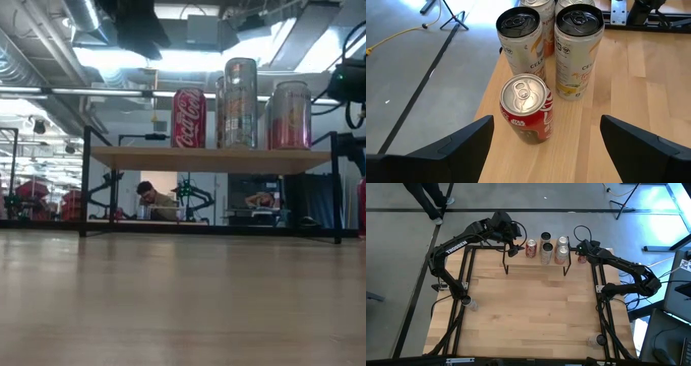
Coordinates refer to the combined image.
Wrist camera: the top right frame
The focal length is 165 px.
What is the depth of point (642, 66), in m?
0.488
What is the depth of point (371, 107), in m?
1.601
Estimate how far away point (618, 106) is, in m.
0.439
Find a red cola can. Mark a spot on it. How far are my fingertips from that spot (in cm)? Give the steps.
Where the fingertips would meet: at (545, 122), depth ≈ 11.0 cm
Red cola can: at (526, 109), depth ≈ 17.6 cm
Ahead = object depth - fingertip depth = 17.6 - 11.0 = 6.6 cm
Right of the fingertips ≈ -1.4 cm
Down from the fingertips ≈ -0.1 cm
Distance = √(ahead² + right² + down²) = √(6.6² + (-1.4)² + (-0.1)²) = 6.7 cm
